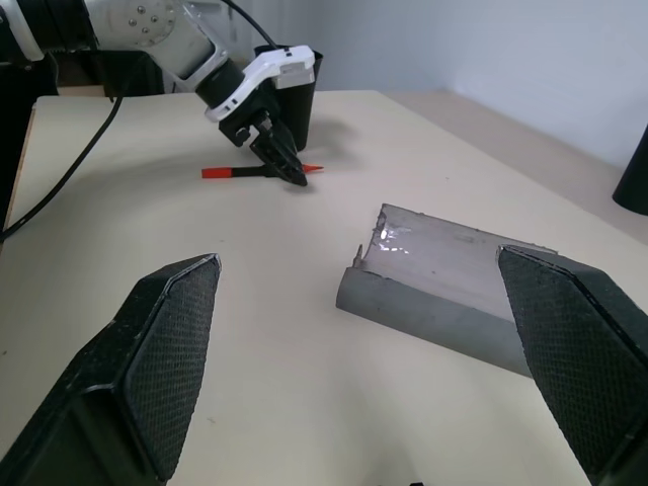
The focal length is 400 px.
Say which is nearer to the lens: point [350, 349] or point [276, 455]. point [276, 455]
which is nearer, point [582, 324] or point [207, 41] point [582, 324]
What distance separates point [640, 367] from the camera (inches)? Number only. 2.3
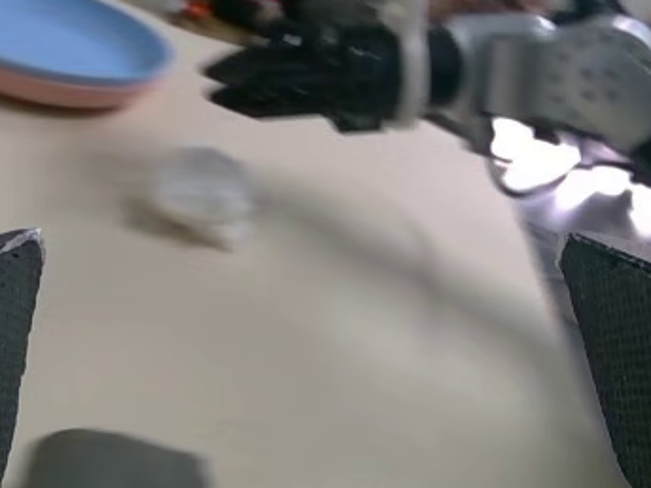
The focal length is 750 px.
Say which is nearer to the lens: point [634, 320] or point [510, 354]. point [634, 320]
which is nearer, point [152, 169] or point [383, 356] point [383, 356]
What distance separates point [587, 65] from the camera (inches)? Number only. 15.8
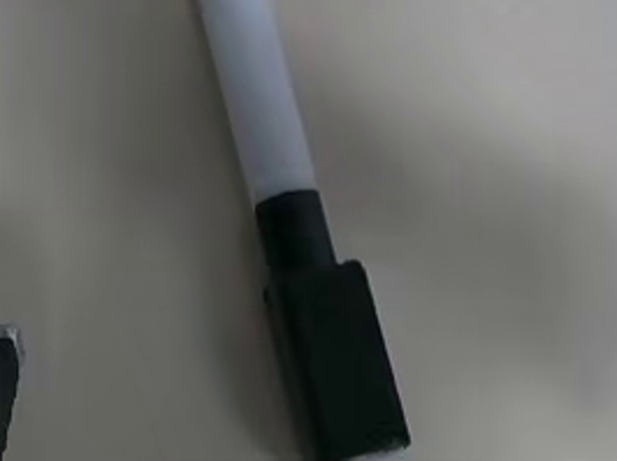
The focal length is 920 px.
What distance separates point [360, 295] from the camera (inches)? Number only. 4.6
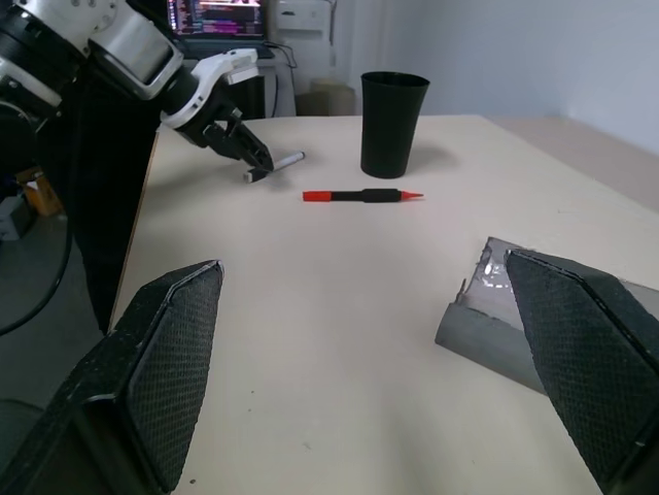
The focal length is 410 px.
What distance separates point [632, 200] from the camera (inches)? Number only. 20.8
